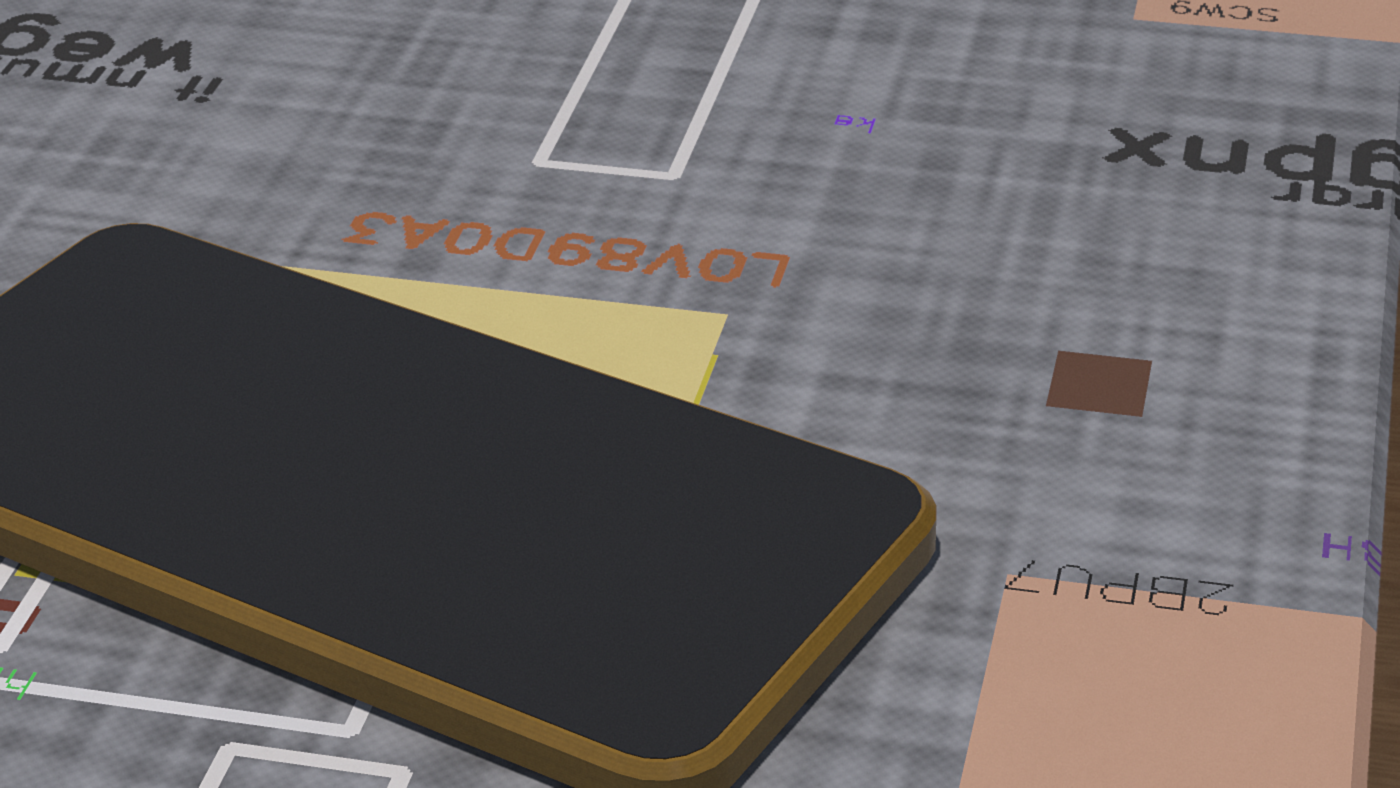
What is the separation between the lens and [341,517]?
1.294ft

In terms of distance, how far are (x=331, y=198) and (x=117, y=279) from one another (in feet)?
0.151

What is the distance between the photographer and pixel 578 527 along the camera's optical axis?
0.392 metres

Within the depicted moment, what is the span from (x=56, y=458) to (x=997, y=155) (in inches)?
6.39

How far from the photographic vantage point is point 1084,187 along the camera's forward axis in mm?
477

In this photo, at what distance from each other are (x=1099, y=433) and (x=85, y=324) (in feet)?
0.474

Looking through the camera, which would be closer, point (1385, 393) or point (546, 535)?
point (546, 535)

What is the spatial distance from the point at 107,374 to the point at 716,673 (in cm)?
10.7

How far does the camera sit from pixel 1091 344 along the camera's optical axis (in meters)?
0.440

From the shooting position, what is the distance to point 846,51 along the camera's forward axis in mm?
516

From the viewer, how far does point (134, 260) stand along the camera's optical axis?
0.447 metres

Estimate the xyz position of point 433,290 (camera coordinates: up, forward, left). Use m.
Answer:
(0.015, 0.455, 0.040)

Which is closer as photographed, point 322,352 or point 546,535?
point 546,535

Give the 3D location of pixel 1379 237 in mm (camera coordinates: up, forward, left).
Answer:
(24, 463, -104)

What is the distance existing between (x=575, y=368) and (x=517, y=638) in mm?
60

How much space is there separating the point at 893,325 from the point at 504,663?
10.2 cm

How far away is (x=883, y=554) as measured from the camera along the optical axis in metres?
0.386

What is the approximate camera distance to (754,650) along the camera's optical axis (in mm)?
371

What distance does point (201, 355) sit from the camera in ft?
1.398

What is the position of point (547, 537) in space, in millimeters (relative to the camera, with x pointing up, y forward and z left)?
(-18, 390, 20)
